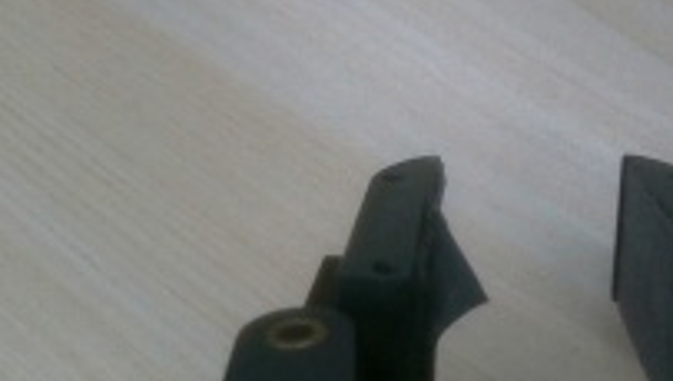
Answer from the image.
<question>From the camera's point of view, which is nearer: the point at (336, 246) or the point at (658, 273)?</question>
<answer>The point at (658, 273) is closer to the camera.</answer>
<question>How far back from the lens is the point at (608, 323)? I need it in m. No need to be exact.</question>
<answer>I'd estimate 0.12m.</answer>
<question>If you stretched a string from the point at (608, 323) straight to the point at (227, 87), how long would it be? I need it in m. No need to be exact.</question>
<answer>They're about 0.09m apart.</answer>
